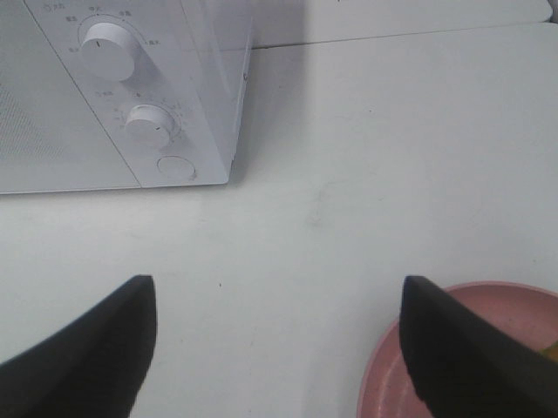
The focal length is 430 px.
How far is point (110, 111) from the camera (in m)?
0.361
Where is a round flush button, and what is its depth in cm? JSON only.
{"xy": [175, 167], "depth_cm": 41.6}
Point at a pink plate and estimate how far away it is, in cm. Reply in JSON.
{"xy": [524, 311], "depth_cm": 32.4}
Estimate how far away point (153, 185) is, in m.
0.442
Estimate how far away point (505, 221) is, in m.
0.389
